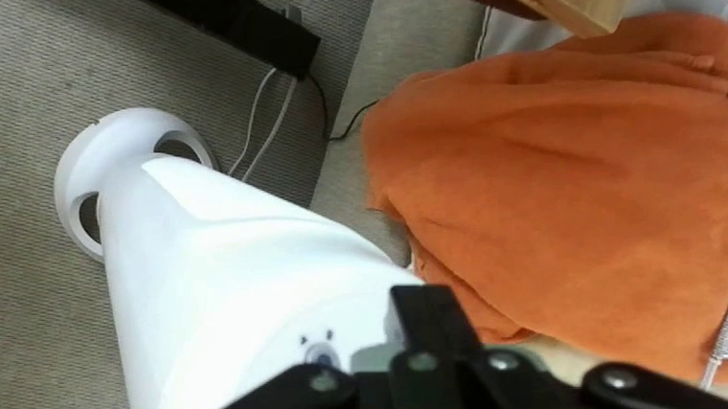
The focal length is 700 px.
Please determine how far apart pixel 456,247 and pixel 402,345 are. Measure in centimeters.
Estimated: 48.2 centimeters.
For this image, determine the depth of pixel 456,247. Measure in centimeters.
Estimated at 61.9 centimeters.
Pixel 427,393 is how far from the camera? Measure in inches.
Looks like 4.6 inches.
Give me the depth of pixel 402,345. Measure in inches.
5.6 inches or so.
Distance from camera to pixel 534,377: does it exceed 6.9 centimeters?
yes
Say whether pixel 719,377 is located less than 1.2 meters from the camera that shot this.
yes
